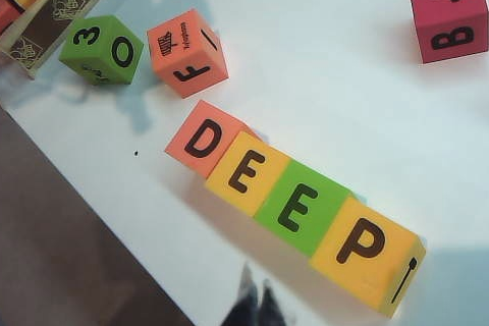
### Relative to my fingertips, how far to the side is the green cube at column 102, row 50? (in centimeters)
19.0 cm left

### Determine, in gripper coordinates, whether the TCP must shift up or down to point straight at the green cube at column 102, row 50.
down

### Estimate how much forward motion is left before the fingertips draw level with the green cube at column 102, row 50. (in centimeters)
34.9 cm

